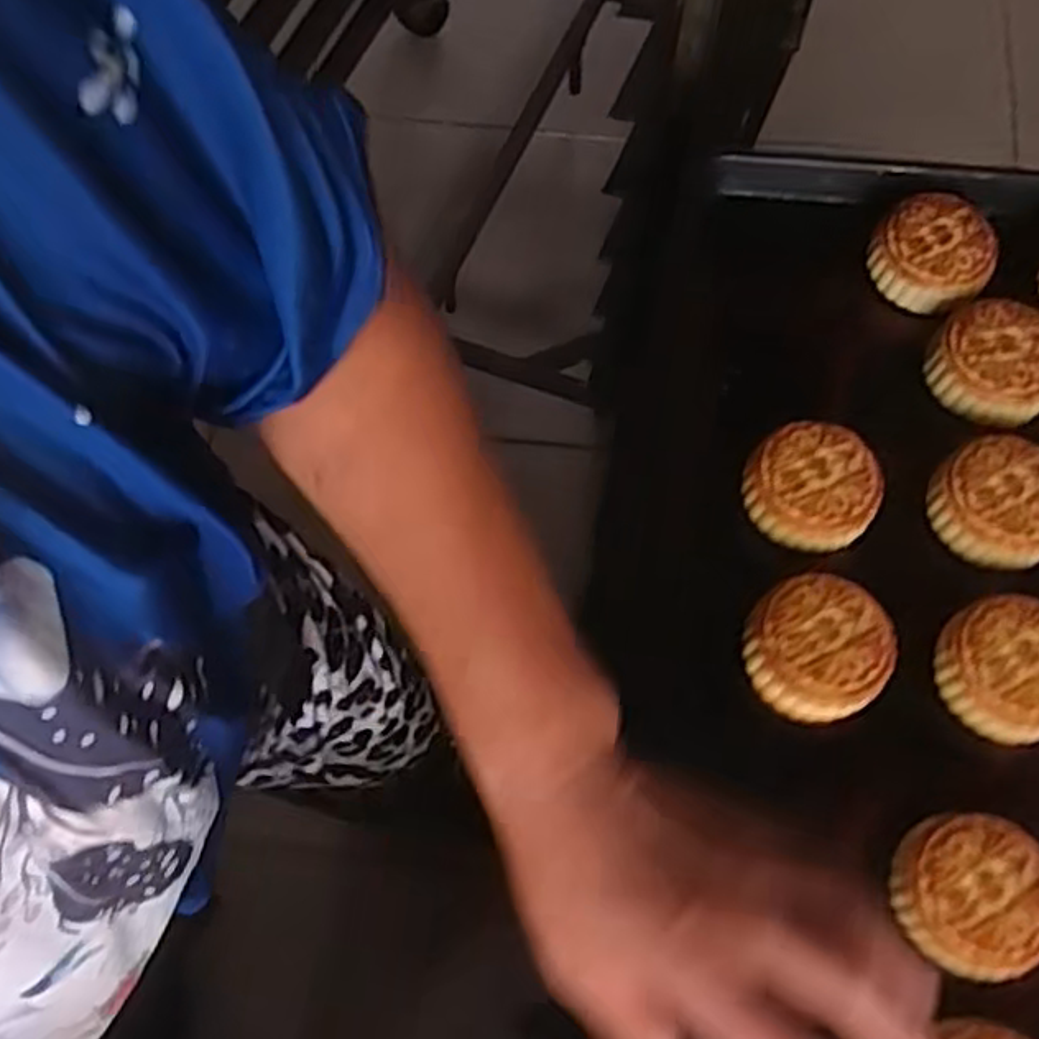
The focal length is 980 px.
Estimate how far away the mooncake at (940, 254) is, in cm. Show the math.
Edge pixels: (866, 254), (998, 254)
Real span ≈ 8.4 cm
Span in the image = 998 - 866 = 132 px
Depth = focal length · real span / span in the image = 980 · 8.4 / 132 = 62.4 cm
